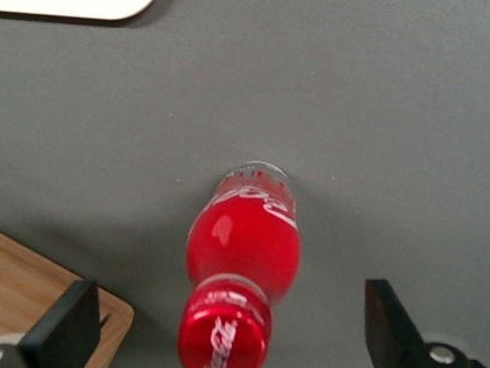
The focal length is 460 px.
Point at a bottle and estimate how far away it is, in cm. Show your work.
Position in the image: (243, 241)
Opposite edges: (188, 271), (292, 280)
Size in pixels = sqrt((292 - 188)**2 + (280 - 271)**2) = 104 px
Real size ~ 4.7 cm
Distance = focal length * real size / size in pixels = 460 * 4.7 / 104 = 20.8 cm
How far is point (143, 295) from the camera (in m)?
0.32
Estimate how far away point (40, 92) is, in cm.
31.0
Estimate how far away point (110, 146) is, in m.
0.31
